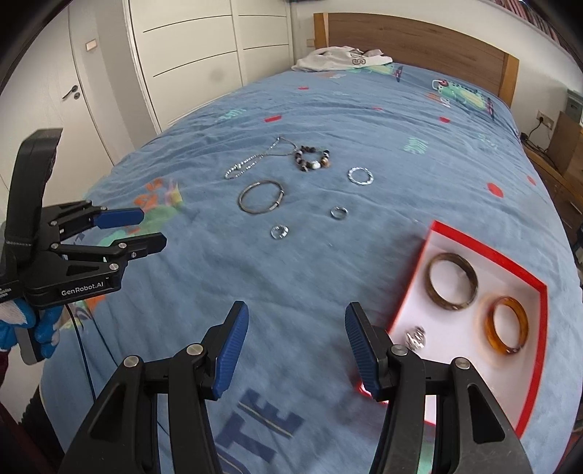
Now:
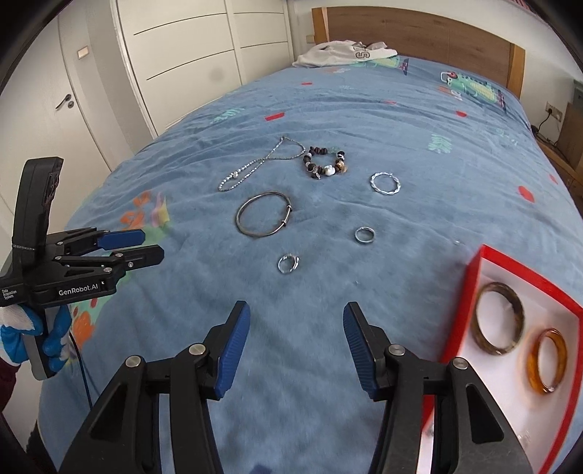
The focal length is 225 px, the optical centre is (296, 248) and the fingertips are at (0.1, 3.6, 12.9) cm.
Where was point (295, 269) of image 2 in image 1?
[284, 235]
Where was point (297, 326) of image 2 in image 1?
[284, 274]
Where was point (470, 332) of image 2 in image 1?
[423, 286]
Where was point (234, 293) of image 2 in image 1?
[236, 253]
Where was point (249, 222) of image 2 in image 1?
[249, 203]
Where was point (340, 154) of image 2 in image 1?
[325, 152]
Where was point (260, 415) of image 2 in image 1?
[252, 342]
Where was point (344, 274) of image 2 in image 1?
[320, 239]
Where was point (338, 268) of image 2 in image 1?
[316, 235]
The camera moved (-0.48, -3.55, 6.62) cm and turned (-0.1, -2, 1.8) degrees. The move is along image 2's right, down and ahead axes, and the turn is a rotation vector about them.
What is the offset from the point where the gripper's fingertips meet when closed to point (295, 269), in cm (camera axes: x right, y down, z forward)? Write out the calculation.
In image 1: (284, 235)
Lens distortion: small
With the camera's turn undone = (284, 235) rotated by (0.1, 2, -1.8) degrees = (291, 235)
Disparity in y = 235 − 269 = -34 px
Pixels from centre = 235 − 248 = -13 px
Depth = (focal length × move down − pixels from centre × move ahead) / disparity = (225 × (-3.55) − (-13) × 6.62) / (-34) = (-798.75 − (-86.06)) / (-34) = -712.69 / (-34) = 21.0 cm
Right of the camera = (x − centre x) × depth / focal length = (295 − 296) × 21.0 / 225 = -0.1 cm
Down from the camera = (y − centre y) × depth / focal length = (269 − 248) × 21.0 / 225 = 2.0 cm
From the fingertips = (right, down, depth) − fingertips = (-0.1, 2.0, 21.0) − (0.1, 3.6, 12.9) = (-0.2, -1.6, 8.1) cm
Is that point where the fingertips would close? no
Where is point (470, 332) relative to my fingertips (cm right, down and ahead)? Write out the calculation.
In image 1: (423, 286)
Lens distortion: too large to triangulate
Depth ≈ 14.6 cm
Right of the camera ≈ 15.6 cm
Down from the camera ≈ 7.5 cm
From the fingertips = (right, down, depth) − fingertips = (15.6, 7.5, 14.6) − (0.1, 3.6, 12.9) = (15.5, 3.9, 1.7) cm
Is that point where the fingertips would close? no
